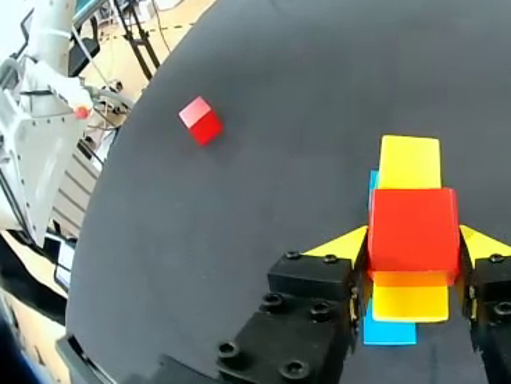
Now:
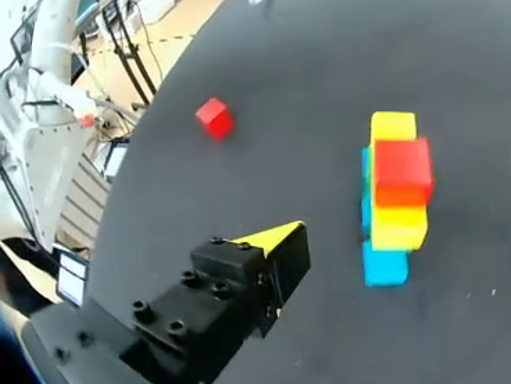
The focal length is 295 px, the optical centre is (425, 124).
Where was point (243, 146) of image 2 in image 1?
[231, 156]
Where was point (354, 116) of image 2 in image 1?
[363, 123]
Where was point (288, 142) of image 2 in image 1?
[281, 155]
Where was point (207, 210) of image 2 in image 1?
[188, 230]
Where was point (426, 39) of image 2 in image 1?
[452, 36]
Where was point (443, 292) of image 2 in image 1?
[458, 350]
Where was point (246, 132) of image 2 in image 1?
[235, 140]
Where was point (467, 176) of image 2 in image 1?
[495, 207]
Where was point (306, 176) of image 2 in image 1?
[300, 198]
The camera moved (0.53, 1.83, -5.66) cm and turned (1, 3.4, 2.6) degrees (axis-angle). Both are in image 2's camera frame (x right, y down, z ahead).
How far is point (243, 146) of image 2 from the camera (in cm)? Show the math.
Match in image 1: (231, 156)
Lens distortion: too large to triangulate
Estimated depth ≈ 27.4 cm
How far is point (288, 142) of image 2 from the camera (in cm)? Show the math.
Match in image 1: (281, 155)
Lens distortion: too large to triangulate
Estimated depth ≈ 28.6 cm
